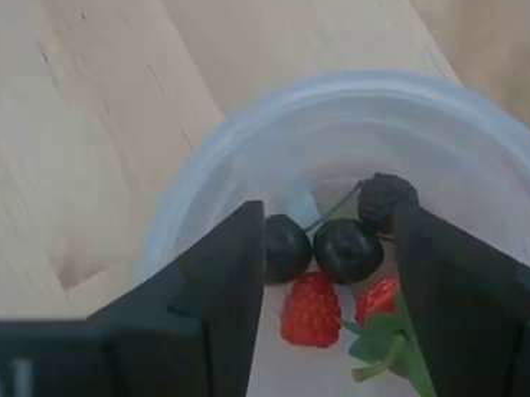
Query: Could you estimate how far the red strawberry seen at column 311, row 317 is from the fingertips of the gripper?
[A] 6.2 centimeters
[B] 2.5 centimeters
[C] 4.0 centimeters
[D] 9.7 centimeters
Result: [A] 6.2 centimeters
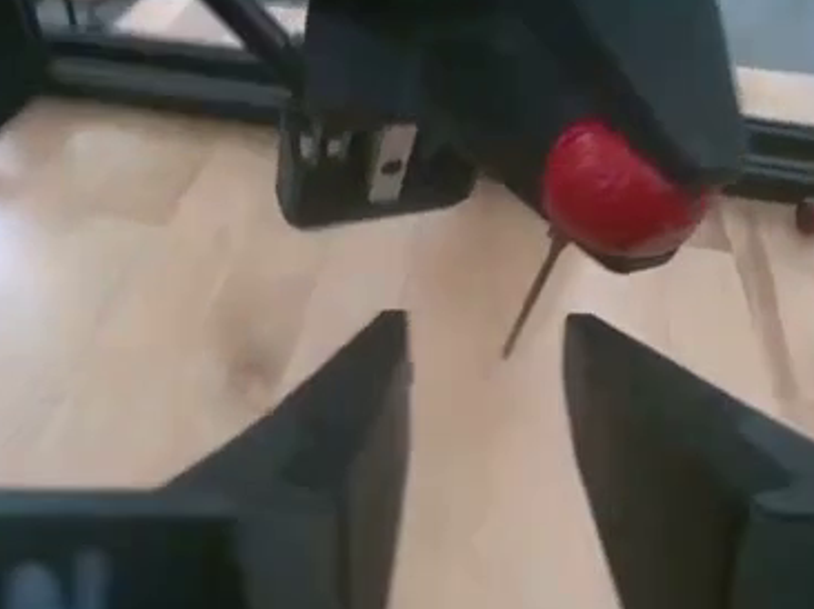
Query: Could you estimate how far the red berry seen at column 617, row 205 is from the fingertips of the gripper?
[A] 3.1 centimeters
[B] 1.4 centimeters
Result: [A] 3.1 centimeters
